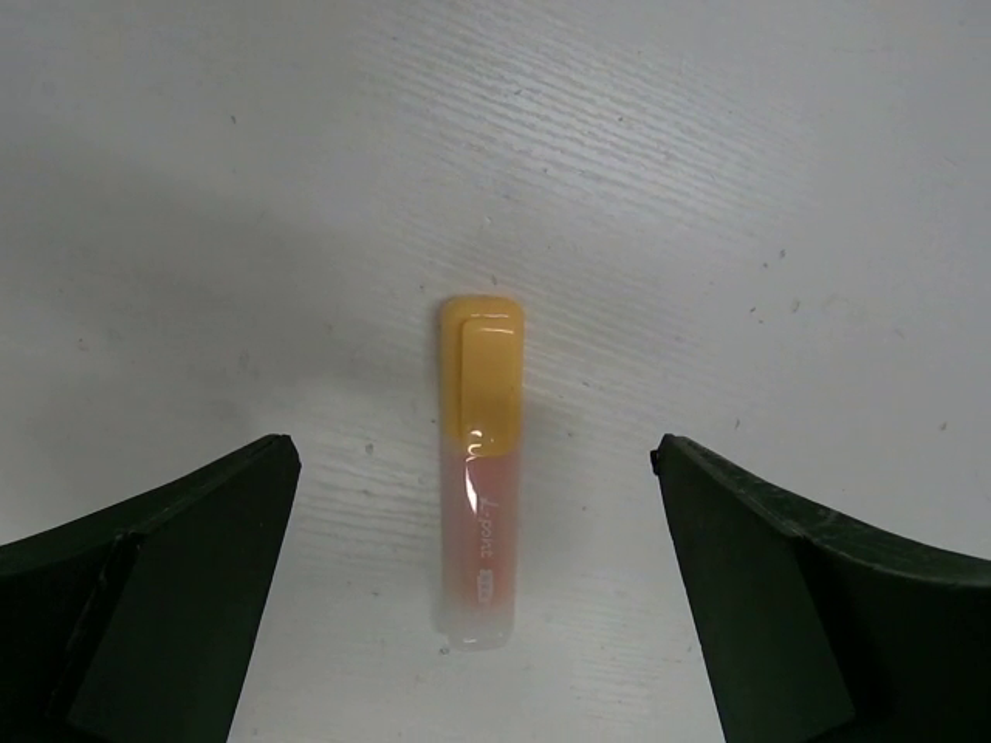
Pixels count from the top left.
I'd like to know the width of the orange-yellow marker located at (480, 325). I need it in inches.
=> approximately 0.9 in
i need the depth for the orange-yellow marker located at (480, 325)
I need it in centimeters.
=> approximately 16.7 cm
